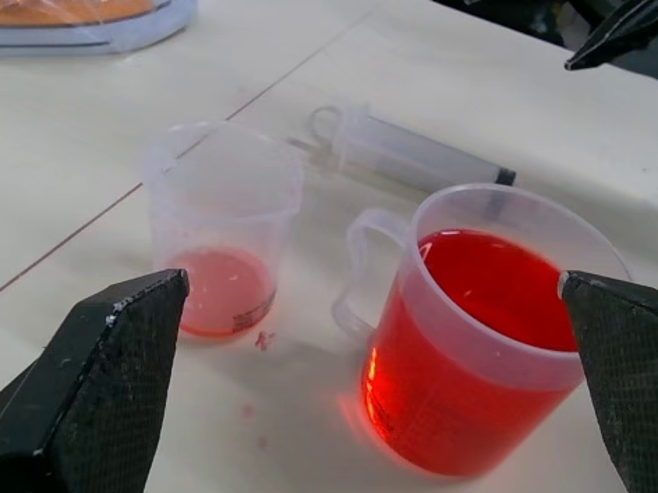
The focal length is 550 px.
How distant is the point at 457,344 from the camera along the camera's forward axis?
192 mm

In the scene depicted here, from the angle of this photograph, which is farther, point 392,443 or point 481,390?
point 392,443

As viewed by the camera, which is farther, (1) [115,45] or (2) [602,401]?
(1) [115,45]

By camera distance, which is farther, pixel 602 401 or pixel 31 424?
pixel 602 401

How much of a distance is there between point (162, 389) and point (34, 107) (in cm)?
38.4

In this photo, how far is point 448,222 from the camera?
241 millimetres

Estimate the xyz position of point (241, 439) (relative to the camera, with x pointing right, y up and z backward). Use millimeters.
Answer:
(-39, -87, -244)

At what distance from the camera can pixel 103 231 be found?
1.032 feet

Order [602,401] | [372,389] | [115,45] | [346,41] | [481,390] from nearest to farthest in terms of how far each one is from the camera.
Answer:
[602,401] < [481,390] < [372,389] < [115,45] < [346,41]

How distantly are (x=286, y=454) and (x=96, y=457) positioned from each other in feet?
0.626

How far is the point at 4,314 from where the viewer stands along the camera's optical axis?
0.875 feet

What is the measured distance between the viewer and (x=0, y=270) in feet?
0.932

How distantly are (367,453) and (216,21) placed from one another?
0.456 meters

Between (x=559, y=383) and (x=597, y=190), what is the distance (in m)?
0.311

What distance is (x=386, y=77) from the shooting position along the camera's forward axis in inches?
20.70

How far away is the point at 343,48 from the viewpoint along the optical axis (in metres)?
0.556

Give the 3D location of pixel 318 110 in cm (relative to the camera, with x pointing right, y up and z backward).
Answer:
(-0.9, 11.3, -45.8)

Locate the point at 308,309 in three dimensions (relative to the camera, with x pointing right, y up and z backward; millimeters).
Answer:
(-11, -35, -305)

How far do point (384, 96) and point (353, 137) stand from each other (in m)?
0.090

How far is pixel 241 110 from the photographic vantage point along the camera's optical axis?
1.441 ft

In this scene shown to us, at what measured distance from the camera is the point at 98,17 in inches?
17.69

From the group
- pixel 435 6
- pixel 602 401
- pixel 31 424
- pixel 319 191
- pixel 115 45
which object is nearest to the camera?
pixel 31 424

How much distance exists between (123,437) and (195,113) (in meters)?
0.385
